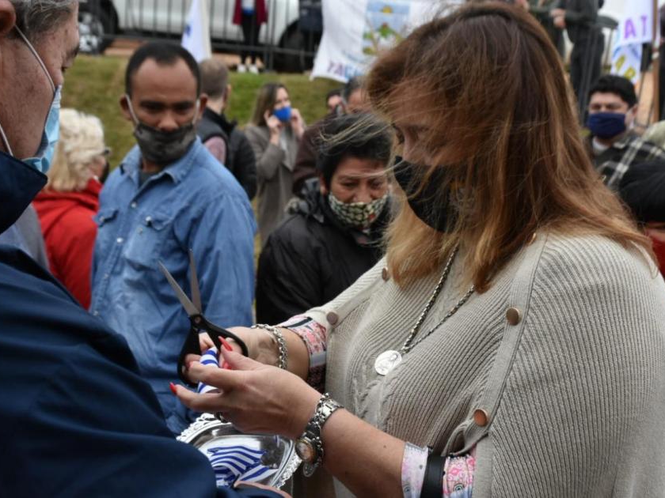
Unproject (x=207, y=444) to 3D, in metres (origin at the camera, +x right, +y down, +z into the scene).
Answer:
(-0.27, 0.43, 1.93)

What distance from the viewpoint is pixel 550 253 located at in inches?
68.0

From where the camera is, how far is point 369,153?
374 centimetres

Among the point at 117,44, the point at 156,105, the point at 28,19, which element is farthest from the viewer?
the point at 117,44

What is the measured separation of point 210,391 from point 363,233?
2.02 metres

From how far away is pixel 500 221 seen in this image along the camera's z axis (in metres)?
1.85

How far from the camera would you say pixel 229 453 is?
184 cm

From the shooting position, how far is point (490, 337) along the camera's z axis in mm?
1749

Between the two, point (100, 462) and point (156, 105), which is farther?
point (156, 105)

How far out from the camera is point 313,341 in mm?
2252

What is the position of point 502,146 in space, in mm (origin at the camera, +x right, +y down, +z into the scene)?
(351, -212, 1832)

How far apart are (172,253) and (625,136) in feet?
10.9

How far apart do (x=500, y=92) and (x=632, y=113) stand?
4469 millimetres

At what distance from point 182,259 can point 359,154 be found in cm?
91

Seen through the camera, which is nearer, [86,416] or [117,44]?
[86,416]

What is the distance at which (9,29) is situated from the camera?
54.0 inches

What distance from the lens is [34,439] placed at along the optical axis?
1.07 meters

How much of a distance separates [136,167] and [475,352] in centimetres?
223

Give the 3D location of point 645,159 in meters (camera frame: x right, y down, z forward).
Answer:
(1.79, -0.51, 5.07)

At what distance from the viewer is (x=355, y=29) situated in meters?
8.00

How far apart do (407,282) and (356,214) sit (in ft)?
5.16

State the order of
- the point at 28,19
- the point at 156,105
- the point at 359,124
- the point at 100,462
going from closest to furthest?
the point at 100,462 < the point at 28,19 < the point at 359,124 < the point at 156,105

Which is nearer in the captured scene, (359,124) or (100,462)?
(100,462)
